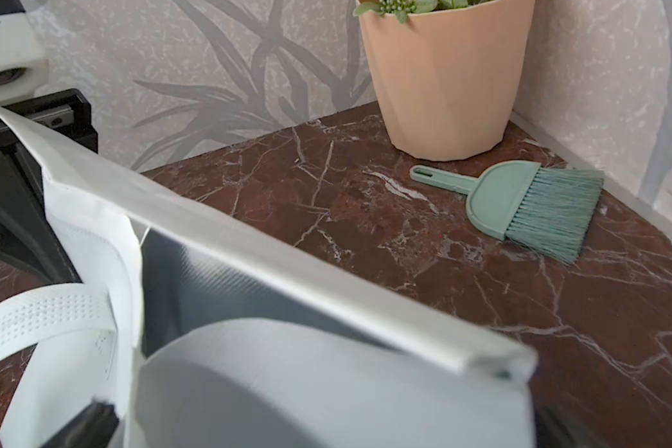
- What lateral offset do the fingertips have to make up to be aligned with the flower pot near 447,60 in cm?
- That's 12.8 cm right.
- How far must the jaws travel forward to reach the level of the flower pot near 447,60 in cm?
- 38.9 cm.
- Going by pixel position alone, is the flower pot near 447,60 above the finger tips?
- Yes.
